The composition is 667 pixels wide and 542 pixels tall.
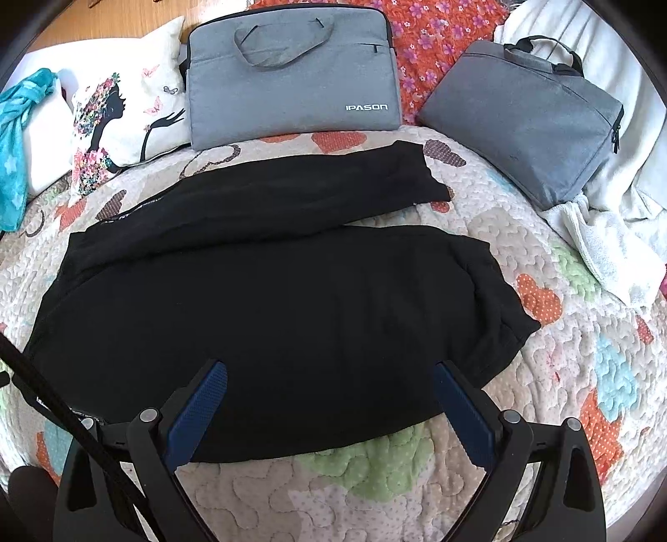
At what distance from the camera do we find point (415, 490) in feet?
0.346

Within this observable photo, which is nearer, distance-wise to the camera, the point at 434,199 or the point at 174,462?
the point at 174,462

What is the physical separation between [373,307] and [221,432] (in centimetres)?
12.6

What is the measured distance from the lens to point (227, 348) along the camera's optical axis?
6.05 inches

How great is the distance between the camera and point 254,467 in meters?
0.114

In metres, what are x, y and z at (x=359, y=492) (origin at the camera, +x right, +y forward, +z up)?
(0.016, 0.106, -0.112)

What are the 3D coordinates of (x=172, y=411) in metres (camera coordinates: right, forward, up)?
(-0.053, 0.066, -0.042)

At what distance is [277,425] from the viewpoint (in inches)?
4.96

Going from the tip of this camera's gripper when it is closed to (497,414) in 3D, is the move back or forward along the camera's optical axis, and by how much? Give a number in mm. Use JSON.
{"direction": "back", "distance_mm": 65}

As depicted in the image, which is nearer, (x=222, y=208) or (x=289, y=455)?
(x=289, y=455)

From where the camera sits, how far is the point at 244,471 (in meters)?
0.112

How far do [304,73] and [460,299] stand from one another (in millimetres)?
435

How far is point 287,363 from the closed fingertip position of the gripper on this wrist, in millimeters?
35

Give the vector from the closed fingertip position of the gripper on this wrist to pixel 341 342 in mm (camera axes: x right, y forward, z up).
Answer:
(6, 27, 2)

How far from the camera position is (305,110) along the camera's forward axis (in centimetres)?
35.9

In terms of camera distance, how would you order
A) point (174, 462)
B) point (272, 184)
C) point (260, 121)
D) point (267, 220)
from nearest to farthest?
1. point (174, 462)
2. point (267, 220)
3. point (272, 184)
4. point (260, 121)

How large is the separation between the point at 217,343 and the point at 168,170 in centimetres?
37.4

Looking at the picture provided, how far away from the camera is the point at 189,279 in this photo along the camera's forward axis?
0.617ft

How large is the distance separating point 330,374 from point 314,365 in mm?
11

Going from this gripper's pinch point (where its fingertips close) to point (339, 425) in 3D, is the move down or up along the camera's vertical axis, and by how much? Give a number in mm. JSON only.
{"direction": "down", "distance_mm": 40}

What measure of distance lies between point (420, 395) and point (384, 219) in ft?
0.550

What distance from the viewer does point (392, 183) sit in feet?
0.812

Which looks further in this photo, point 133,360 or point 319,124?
point 319,124

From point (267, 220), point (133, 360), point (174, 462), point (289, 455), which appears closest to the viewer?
point (174, 462)

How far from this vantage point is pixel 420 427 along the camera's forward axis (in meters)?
0.126

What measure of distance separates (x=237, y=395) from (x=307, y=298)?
8.0cm

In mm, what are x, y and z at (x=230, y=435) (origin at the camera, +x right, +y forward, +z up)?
(-57, 121, -84)
